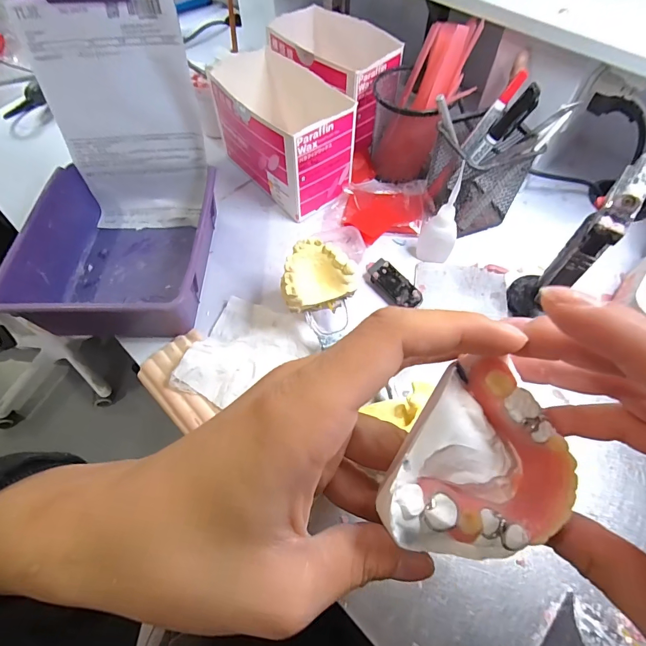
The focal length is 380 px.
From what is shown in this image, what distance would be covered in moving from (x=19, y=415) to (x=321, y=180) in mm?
1259

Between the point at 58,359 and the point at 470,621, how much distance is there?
4.397 feet

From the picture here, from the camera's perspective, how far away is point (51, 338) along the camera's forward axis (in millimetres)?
1177

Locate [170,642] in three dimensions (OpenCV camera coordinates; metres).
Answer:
(-0.165, 0.346, 0.415)

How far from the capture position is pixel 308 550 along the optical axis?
0.381 feet

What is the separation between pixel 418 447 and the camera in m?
0.131

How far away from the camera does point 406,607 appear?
25.6 cm

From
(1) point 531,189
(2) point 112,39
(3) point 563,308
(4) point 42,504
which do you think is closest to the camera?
(3) point 563,308

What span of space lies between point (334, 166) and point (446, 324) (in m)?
0.340

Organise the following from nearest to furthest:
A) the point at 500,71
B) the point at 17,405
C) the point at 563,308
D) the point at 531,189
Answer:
the point at 563,308
the point at 500,71
the point at 531,189
the point at 17,405

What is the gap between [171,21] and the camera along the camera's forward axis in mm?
313

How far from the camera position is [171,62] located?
0.326 metres

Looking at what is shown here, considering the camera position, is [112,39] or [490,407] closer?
[490,407]

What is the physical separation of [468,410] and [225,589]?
9.5cm

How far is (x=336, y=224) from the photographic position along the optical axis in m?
0.440

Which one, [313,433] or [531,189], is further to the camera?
[531,189]

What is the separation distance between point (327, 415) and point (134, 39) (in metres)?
0.382

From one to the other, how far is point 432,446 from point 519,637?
0.726ft

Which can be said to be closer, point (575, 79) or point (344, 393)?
point (344, 393)

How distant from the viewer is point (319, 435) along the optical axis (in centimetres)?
10.6

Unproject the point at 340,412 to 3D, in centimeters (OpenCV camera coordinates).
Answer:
(0.5, 2.5, 10.8)

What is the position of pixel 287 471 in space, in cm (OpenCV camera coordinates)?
(-1.0, 4.0, 10.5)

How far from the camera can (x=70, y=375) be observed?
4.128 ft
